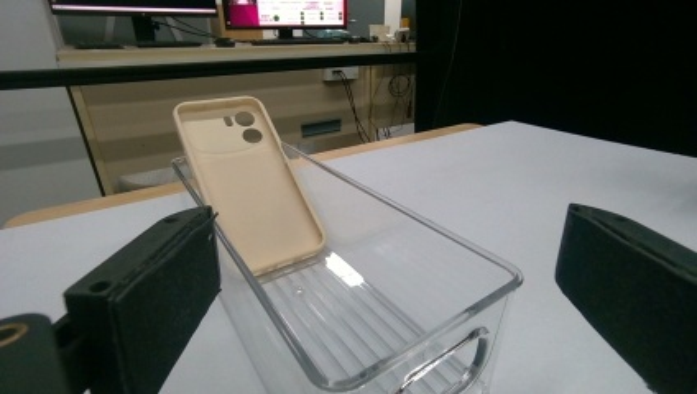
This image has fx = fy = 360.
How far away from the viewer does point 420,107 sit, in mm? 1631mm.
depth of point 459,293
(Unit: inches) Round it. 8in.
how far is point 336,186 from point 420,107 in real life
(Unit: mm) 1461mm.
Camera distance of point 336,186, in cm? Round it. 27cm.
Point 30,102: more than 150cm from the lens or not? No.
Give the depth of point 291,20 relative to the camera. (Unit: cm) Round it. 175cm.
